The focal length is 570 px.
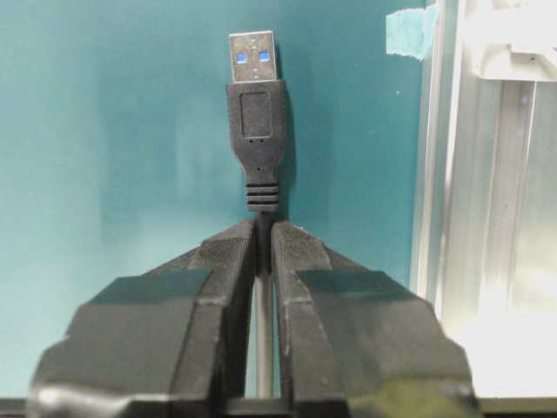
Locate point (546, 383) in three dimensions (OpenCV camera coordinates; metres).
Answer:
(0.071, 0.043, 0.146)

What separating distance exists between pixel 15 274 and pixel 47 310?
0.045 ft

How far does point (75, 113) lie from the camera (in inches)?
5.79

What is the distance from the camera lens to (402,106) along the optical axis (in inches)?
5.85

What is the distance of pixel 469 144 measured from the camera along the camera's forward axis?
0.13 m

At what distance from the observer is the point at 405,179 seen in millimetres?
155

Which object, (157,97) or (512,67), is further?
(157,97)

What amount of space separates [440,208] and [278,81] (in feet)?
0.18

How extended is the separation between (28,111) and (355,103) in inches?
3.35

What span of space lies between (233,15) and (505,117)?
0.227ft

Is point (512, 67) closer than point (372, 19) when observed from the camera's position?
Yes

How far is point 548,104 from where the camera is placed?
0.12m

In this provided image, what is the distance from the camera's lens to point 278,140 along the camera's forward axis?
0.509 feet

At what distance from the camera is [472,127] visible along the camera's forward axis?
0.415 ft

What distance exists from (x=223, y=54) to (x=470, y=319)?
9.1cm

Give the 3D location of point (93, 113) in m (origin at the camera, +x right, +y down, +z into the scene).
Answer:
(-0.047, -0.027, 0.147)

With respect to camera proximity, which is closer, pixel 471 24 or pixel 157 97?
pixel 471 24

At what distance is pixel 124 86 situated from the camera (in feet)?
0.48

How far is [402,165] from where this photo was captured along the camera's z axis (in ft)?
0.50

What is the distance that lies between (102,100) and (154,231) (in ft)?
0.12

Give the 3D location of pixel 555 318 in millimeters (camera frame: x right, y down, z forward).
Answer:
(70, 25, 140)
